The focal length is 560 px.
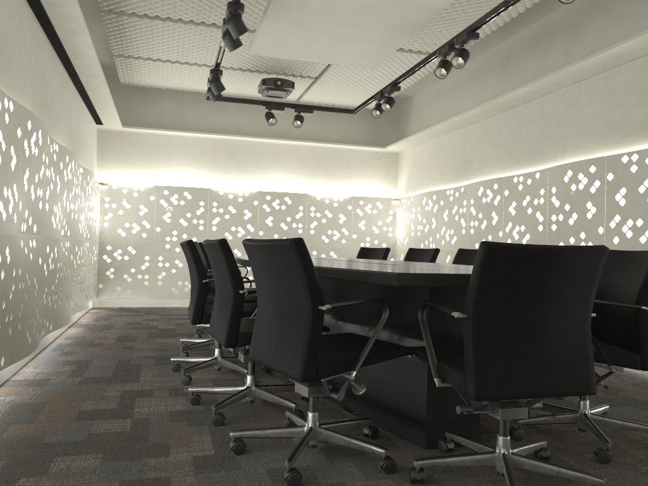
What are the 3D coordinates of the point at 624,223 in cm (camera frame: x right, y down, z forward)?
(194, -13, 363)

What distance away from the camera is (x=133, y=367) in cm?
329

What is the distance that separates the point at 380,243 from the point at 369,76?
2.27m

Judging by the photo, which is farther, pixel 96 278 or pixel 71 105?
pixel 96 278

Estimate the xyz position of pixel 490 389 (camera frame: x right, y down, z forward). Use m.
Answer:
(0.46, 0.41, 1.57)

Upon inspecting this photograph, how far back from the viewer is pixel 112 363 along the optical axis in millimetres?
3391

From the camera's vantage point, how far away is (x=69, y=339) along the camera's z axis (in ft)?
13.7

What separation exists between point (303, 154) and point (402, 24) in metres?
3.61

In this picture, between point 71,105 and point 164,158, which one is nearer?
point 71,105

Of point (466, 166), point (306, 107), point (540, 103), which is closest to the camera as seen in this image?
point (540, 103)

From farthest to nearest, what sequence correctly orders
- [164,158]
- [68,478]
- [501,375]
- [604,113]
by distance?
[164,158] > [604,113] > [68,478] > [501,375]

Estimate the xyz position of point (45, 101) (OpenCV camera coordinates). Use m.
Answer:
(-1.81, -0.92, 3.63)

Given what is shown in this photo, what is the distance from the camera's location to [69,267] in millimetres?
4404

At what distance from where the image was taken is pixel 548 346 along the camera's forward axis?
1624 mm

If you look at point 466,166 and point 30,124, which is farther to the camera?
point 466,166

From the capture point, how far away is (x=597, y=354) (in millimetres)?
2036

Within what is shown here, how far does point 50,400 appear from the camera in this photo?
2554 millimetres

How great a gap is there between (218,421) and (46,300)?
193 centimetres

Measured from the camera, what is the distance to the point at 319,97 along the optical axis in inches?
256

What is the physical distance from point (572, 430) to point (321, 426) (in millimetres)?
1092

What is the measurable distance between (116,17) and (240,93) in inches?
84.8

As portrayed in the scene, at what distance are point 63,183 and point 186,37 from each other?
167 cm

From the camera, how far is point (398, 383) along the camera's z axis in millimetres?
2192
